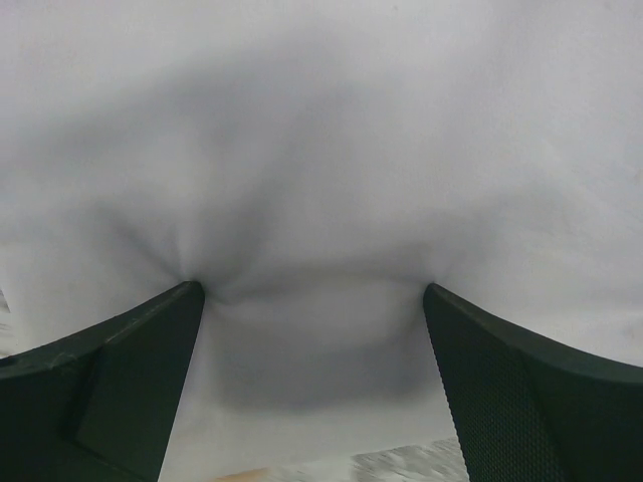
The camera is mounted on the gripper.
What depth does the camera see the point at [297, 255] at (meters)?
0.144 meters.
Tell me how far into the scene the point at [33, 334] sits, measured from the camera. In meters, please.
0.166 meters.
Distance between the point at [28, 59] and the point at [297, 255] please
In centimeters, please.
11.4 centimeters.
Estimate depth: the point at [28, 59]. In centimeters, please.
13.2 centimeters.
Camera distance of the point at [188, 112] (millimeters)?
135 millimeters.
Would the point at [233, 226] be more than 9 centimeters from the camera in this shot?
Yes.
